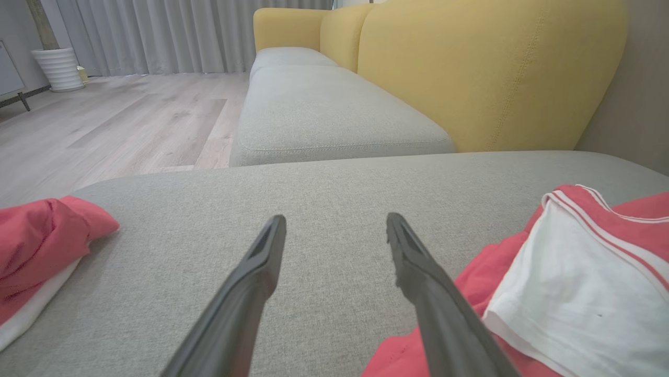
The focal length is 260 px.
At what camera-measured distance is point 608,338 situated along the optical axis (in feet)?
0.470

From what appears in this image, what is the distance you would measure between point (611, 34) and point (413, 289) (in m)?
0.801

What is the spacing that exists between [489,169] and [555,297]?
284mm

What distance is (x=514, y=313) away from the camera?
0.144 metres

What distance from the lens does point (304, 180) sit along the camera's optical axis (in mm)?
359

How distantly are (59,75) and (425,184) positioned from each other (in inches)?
137.86

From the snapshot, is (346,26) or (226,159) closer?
(226,159)

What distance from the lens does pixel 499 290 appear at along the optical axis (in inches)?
6.18

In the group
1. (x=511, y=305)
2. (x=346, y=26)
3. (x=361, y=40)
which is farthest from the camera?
(x=346, y=26)

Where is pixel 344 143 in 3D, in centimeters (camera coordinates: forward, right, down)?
(58.1, 2.2, -12.8)

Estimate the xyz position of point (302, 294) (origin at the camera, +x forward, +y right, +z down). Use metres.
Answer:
(0.206, -0.026, 0.076)

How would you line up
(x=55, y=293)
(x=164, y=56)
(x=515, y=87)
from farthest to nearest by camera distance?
(x=164, y=56), (x=515, y=87), (x=55, y=293)

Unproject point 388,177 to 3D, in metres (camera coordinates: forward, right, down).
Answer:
(0.367, 0.077, -0.033)

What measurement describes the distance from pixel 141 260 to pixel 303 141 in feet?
1.325

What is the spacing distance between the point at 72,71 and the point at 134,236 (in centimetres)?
334.1

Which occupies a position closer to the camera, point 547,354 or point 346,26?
point 547,354

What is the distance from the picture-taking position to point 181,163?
119.2cm

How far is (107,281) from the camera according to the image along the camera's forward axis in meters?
0.212

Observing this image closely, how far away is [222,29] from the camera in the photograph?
301.9 cm

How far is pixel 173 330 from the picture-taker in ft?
0.590

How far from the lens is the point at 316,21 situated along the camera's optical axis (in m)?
2.392

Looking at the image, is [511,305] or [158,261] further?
[158,261]

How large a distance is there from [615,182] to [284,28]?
2.738 meters
